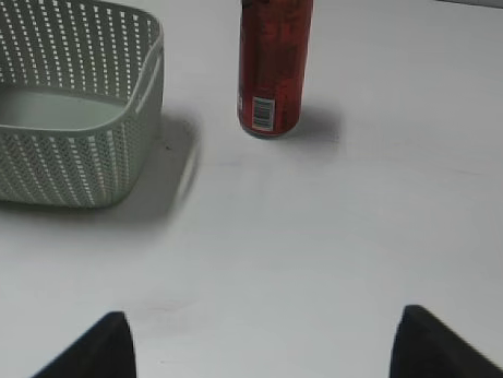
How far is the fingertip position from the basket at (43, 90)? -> 43.8 centimetres.
